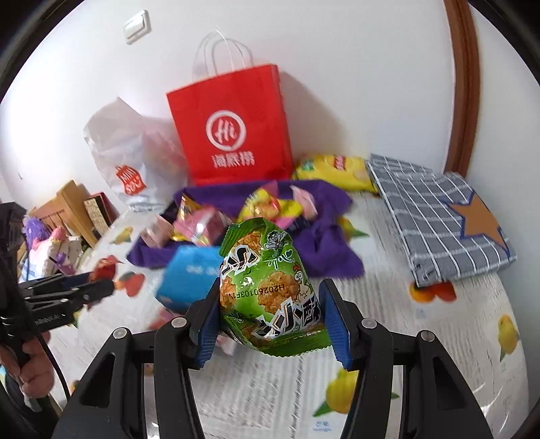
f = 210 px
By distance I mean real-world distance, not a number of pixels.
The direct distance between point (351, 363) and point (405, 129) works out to 21.0 inches.
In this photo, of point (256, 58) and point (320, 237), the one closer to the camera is point (320, 237).
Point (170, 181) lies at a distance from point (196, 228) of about 8.5 inches.
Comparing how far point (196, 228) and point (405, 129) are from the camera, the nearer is point (196, 228).
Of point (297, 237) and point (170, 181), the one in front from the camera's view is point (297, 237).
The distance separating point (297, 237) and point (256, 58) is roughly 15.4 inches.
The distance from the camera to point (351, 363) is 2.4 inches.
